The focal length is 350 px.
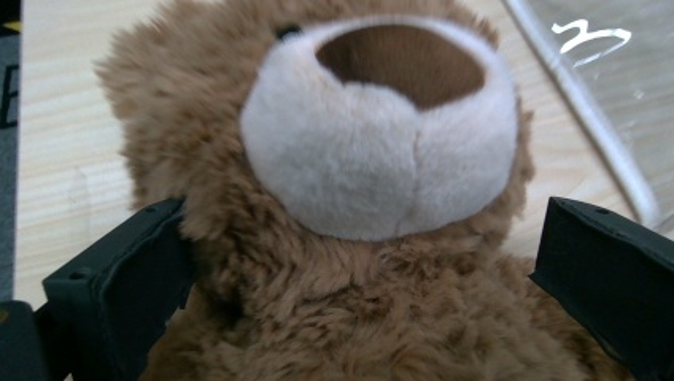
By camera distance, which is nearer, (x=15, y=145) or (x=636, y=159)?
(x=636, y=159)

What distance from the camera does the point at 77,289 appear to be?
2.13 inches

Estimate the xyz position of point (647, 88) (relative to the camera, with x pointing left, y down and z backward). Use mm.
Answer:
(-198, -66, -218)

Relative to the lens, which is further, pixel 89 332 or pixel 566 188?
pixel 566 188

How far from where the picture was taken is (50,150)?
0.19 metres

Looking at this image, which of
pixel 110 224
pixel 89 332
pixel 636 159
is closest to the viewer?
pixel 89 332

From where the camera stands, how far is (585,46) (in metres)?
0.23

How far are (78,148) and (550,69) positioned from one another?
0.950ft

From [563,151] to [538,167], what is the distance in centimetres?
2.1

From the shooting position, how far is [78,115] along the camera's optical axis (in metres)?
0.20

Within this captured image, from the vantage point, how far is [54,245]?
17.2cm

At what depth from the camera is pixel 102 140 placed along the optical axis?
19.3cm

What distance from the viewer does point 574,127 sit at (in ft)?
0.68

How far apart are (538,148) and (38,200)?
276 millimetres

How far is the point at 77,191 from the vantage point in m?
0.18

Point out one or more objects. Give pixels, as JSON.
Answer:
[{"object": "pale muzzle", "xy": [382, 134]}]

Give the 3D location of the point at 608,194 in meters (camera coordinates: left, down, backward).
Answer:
(-0.151, 0.002, -0.191)

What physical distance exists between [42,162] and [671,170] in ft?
1.16
